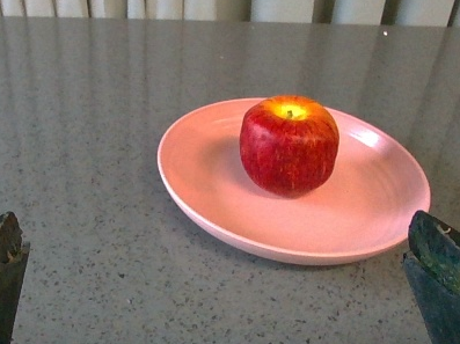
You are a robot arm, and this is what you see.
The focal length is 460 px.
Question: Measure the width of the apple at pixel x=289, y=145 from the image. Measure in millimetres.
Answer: 67 millimetres

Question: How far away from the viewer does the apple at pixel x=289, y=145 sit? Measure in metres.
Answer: 0.310 metres

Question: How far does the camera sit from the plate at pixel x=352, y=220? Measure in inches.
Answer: 12.8 inches

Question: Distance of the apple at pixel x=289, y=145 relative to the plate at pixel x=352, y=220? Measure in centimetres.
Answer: 7.5 centimetres

